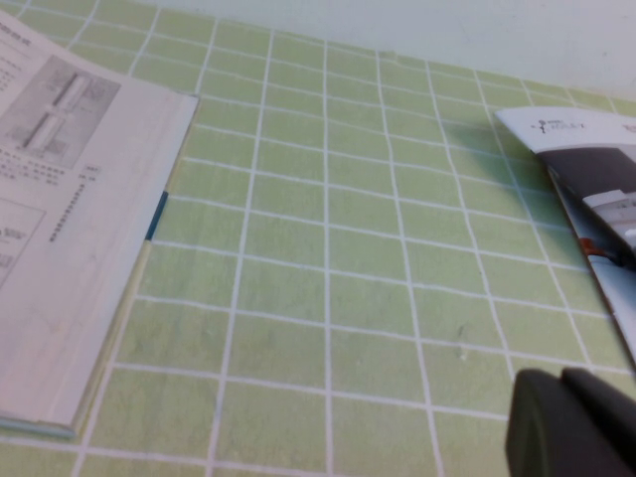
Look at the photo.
1. Could you figure out which of the glossy brochure @ (585, 189) and the surface at (613, 84) is farther away?
the surface at (613, 84)
2. the camera and the surface at (483, 413) less than 65 cm apart? True or false?
true
3. how far the surface at (613, 84) from the surface at (360, 142)
around 34.5 cm
4. Please tell me the depth of the surface at (422, 365) as seen from the camera.
around 32.6 cm
5. Find the distance between the surface at (298, 163) and the glossy brochure @ (585, 189).
around 20.8 cm
6. If I'm looking through this camera, how far away is the surface at (80, 76)?
around 42.3 cm
7. What depth would a depth sensor at the camera report for the surface at (298, 163)?
around 42.7 cm
